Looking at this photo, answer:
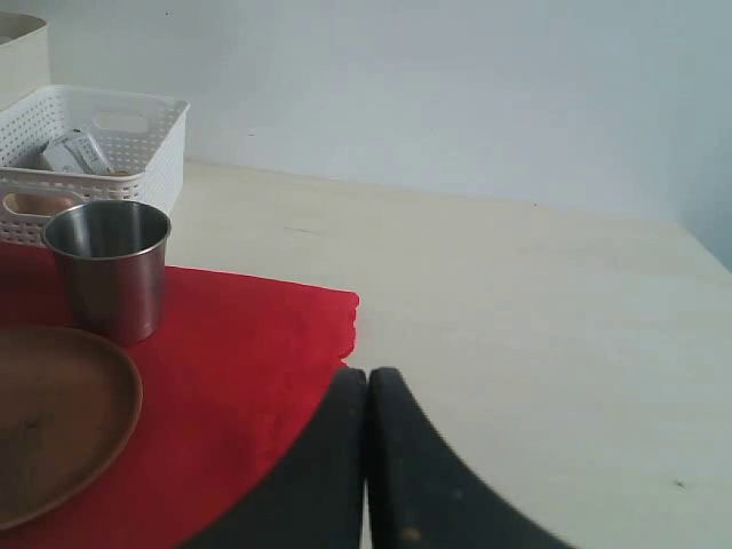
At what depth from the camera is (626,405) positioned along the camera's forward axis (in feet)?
1.369

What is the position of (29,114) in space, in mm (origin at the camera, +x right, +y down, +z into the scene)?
(-323, -131, 549)

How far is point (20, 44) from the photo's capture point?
1.745 feet

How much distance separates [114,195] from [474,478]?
16.29 inches

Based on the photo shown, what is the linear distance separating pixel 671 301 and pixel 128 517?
1.646 feet

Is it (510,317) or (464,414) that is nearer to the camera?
(464,414)

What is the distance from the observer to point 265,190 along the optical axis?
2.132 ft

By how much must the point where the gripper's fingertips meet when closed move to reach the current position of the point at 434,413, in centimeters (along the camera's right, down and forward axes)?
(4.6, 7.7, 26.5)

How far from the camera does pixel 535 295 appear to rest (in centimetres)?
52.9

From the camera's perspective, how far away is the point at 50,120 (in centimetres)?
59.0

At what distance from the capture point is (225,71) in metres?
0.637

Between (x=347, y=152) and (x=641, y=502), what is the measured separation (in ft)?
1.546

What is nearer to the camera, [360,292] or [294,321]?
[294,321]

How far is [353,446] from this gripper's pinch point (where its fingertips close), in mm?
35

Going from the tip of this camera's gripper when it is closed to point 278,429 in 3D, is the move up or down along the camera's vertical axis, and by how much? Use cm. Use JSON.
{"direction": "down", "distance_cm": 7.5}

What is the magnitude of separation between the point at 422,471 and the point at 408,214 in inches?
22.56

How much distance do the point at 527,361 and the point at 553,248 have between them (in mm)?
207

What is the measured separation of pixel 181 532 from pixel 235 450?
0.054m

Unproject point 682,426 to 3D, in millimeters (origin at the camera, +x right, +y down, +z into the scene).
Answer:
(227, 125, 405)

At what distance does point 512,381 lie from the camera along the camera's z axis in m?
0.423

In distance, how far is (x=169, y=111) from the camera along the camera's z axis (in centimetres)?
60.7

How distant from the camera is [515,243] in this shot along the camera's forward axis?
24.26 inches

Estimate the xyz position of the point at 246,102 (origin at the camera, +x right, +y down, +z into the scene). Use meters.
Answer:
(-0.136, -0.172, 0.655)

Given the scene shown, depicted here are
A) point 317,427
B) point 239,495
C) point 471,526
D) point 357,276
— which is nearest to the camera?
point 471,526

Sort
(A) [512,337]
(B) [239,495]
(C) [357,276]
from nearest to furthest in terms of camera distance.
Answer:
(B) [239,495] < (A) [512,337] < (C) [357,276]

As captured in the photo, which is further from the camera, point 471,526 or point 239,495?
point 239,495

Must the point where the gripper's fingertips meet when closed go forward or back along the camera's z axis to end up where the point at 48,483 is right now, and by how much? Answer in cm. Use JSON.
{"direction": "forward", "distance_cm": 17.0}
